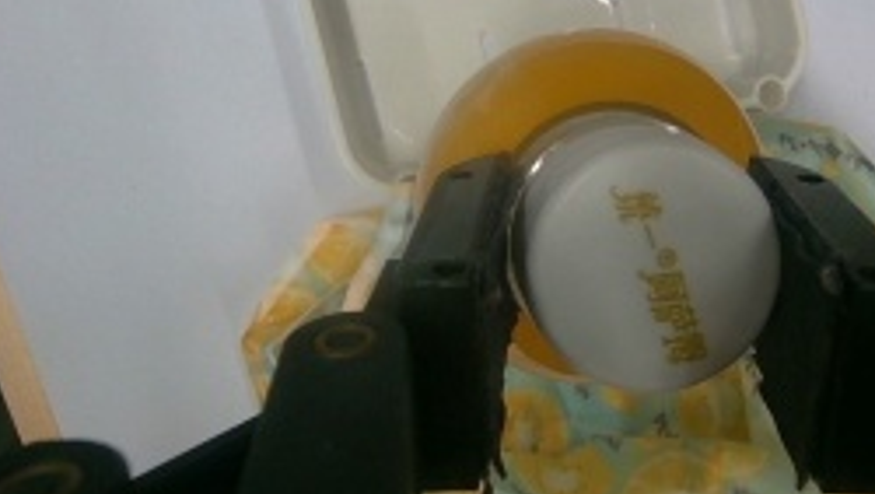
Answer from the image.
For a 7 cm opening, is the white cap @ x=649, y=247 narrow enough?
yes
